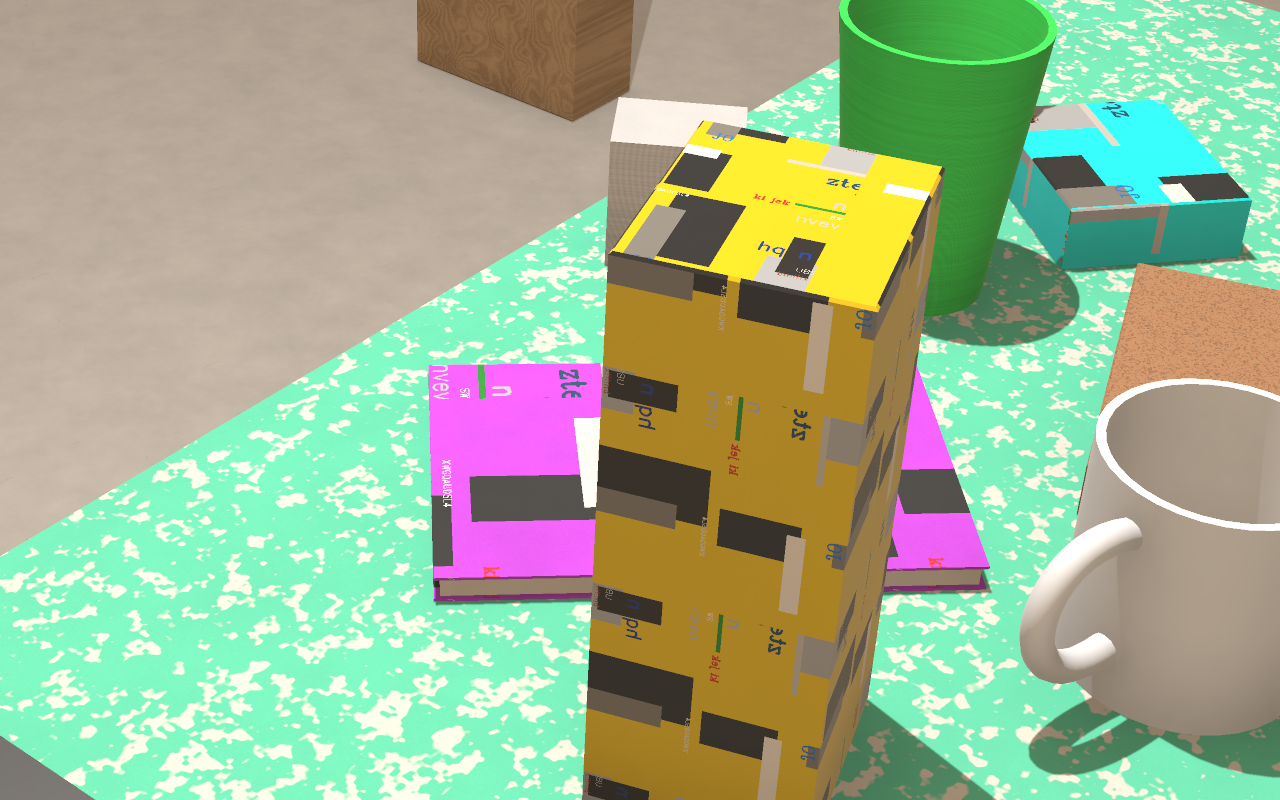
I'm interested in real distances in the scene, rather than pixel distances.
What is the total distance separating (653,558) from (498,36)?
240.7cm

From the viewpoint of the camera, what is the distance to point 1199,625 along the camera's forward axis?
0.606 metres

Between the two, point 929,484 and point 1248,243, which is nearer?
point 929,484

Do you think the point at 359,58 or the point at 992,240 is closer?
the point at 992,240

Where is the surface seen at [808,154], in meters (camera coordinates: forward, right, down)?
(0.536, 0.042, -0.061)

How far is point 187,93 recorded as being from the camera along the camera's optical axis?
287.8cm

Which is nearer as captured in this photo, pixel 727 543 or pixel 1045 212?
pixel 727 543

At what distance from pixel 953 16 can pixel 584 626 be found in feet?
0.979

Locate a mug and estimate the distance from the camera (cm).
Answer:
[1171,568], 60.0 cm

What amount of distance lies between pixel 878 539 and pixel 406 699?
151mm

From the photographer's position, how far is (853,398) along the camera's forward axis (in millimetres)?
491

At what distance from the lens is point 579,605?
26.12 inches

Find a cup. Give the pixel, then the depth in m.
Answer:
(947,112), 0.755 m

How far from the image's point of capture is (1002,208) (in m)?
0.801

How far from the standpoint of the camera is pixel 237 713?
616mm

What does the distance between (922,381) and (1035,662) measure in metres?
0.177

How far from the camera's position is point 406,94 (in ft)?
9.541

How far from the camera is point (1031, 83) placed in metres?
0.763

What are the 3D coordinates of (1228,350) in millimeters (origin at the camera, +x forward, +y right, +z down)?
(765, 210, -18)
